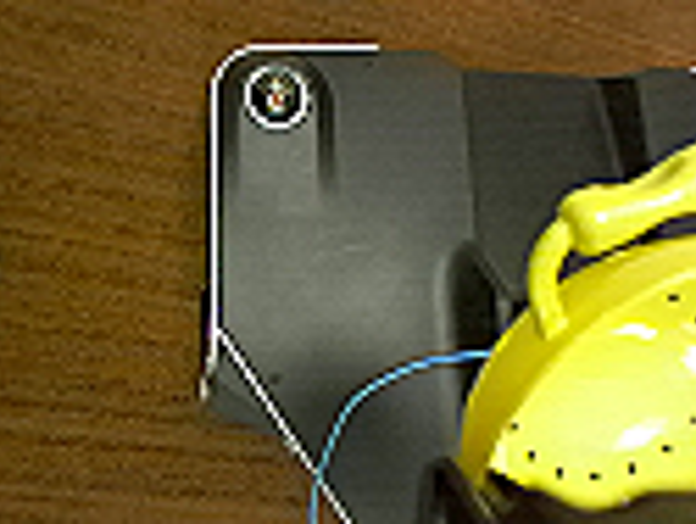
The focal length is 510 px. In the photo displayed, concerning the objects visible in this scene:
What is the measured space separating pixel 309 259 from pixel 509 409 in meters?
0.323

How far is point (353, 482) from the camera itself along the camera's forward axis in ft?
1.333

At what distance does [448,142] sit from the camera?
1.542ft

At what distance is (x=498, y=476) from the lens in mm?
125

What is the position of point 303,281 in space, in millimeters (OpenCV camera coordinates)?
(-38, 17, 433)

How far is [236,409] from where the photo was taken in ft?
1.361

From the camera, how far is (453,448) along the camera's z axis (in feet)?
1.315

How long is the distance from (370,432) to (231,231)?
0.204m

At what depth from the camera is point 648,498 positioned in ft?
0.304

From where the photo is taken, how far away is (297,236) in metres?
0.438

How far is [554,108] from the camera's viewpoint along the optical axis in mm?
538

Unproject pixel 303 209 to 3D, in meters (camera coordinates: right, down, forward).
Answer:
(-0.038, -0.046, 0.442)

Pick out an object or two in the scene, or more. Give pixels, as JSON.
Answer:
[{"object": "yellow bowl", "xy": [682, 376]}]

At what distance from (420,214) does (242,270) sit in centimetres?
16.4

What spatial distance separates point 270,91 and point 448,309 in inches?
9.62
